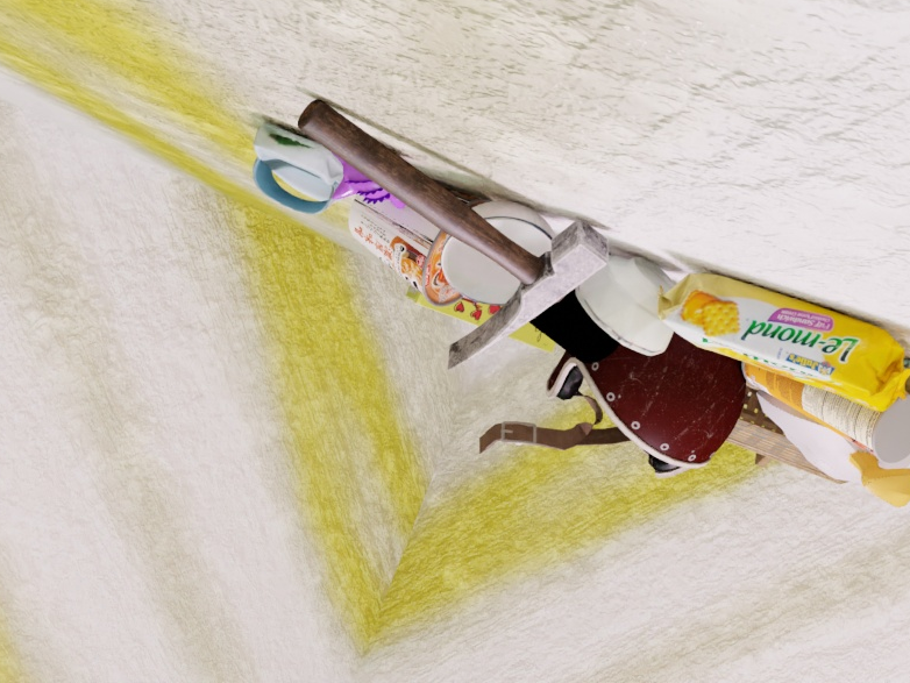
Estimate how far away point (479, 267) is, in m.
1.032
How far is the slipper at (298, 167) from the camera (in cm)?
122.7
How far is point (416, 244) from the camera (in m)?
1.063
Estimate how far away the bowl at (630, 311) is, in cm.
109.6
